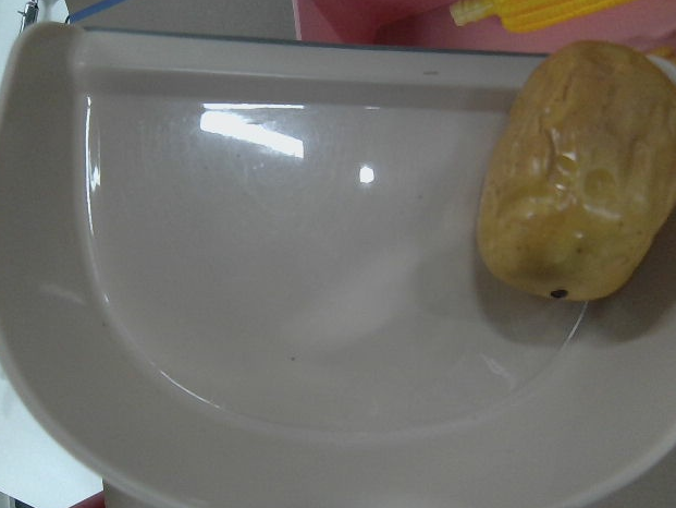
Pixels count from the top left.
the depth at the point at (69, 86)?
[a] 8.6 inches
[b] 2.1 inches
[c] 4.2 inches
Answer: a
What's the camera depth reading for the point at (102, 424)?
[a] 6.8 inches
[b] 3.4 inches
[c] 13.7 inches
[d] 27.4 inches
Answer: a
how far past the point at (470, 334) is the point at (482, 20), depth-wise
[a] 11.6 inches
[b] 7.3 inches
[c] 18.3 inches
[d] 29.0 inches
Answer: b
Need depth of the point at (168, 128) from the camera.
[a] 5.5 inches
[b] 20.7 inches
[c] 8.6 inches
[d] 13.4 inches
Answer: c
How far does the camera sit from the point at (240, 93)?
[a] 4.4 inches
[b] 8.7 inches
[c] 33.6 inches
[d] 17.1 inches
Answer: b
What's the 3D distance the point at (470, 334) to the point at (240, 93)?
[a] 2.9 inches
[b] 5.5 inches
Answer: b
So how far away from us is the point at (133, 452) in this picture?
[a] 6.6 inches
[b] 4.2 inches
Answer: a
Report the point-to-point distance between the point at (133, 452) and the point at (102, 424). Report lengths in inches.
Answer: 0.6 inches
